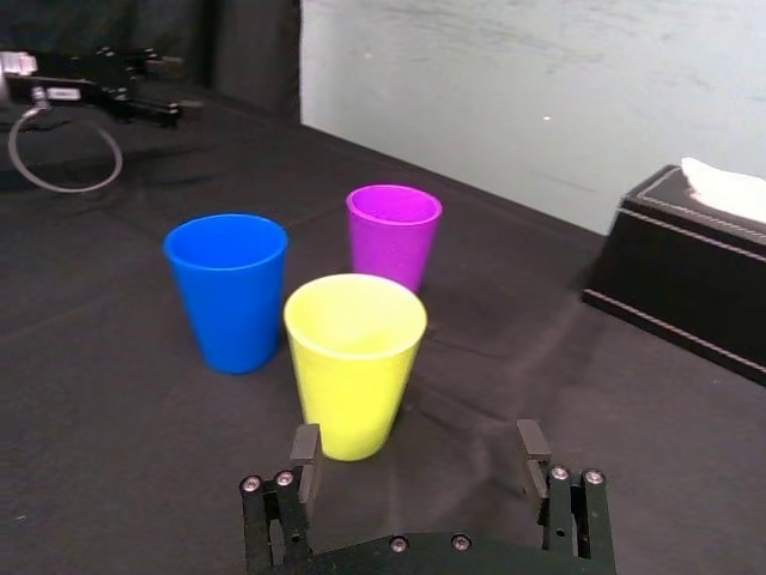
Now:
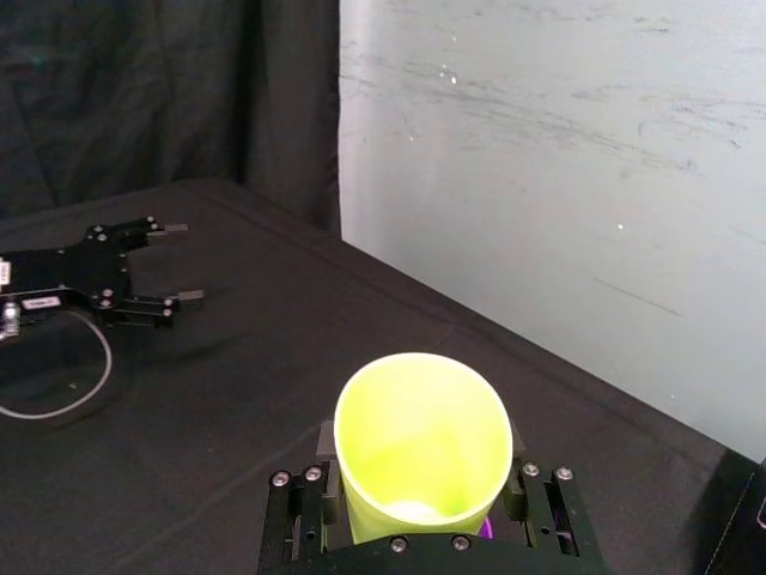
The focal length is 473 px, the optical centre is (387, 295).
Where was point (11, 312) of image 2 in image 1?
[39, 94]
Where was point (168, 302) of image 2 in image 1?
[172, 105]
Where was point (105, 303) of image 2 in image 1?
[120, 97]
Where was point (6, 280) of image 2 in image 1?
[34, 68]
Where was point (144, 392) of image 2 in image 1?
[147, 198]
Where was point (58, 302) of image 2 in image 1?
[78, 96]
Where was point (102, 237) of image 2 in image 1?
[110, 54]
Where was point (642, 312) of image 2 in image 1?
[564, 193]
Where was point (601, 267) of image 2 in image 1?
[531, 158]
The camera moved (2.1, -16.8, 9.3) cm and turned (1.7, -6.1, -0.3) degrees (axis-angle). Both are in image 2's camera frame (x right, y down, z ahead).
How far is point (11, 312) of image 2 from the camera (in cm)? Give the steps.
Same point in image 1: (39, 94)
Lens distortion: small
Without the rotation = (39, 94) rotated by (-1.7, 6.1, 0.3) degrees = (116, 122)
Shift in y = 122 - 312 = -190 px
Pixels from centre = 122 - 295 = -173 px
Depth = (focal length * move down - pixels from centre * move ahead) / shift = (473 * (-16.8) - (-173) * 9.3) / (-190) = (-7946.4 - (-1608.9)) / (-190) = -6337.5 / (-190) = 33.4 cm
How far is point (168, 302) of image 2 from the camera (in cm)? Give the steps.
Same point in image 1: (172, 105)
Lens distortion: small
Without the rotation = (172, 105) rotated by (-1.7, 6.1, 0.3) degrees = (233, 127)
Shift in y = 127 - 302 = -175 px
Pixels from centre = 127 - 295 = -168 px
Depth = (focal length * move down - pixels from centre * move ahead) / shift = (473 * (-16.8) - (-168) * 9.3) / (-175) = (-7946.4 - (-1562.4)) / (-175) = -6384 / (-175) = 36.5 cm
